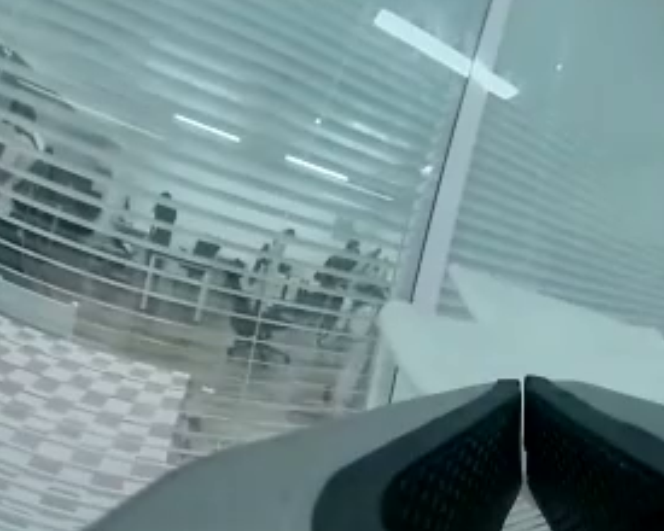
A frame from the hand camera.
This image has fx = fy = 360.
Could you check if the surface at (x=332, y=322) is closer to the camera than 62 centimeters?
Yep
Say how far the surface at (x=409, y=199) is from the surface at (x=348, y=314). No need to be exact.
15 centimeters
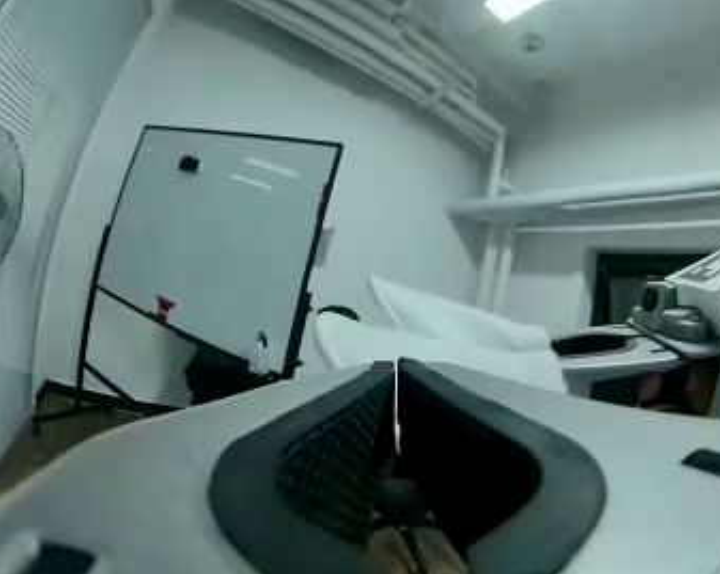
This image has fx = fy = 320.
Could you check if the whiteboard located at (x=212, y=257) is closer to the camera than 70 centimeters?
Nope
Say how far the surface at (x=661, y=13) is from the whiteboard located at (x=212, y=257). No need to be exact.
311 centimeters
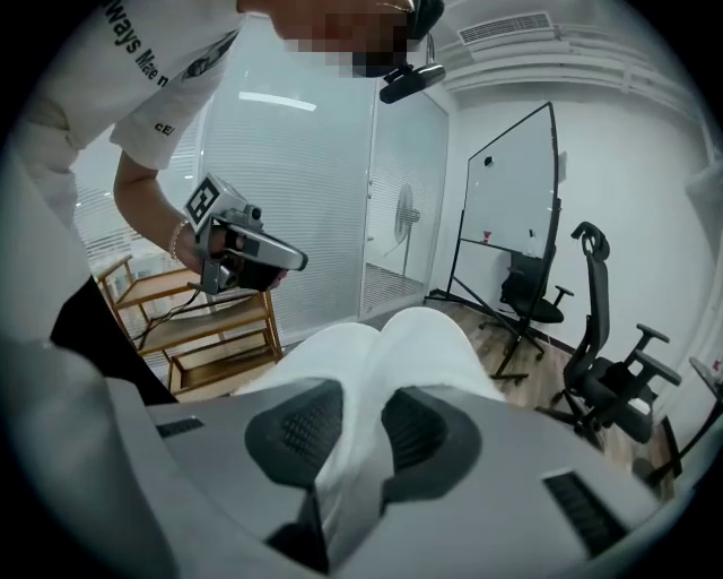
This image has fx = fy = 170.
Could you check if the surface at (x=444, y=217) is closer to the camera than 100 centimeters?
Nope
Say how far the surface at (x=499, y=170) is from the surface at (x=402, y=180). No need to be exact.
82 centimeters
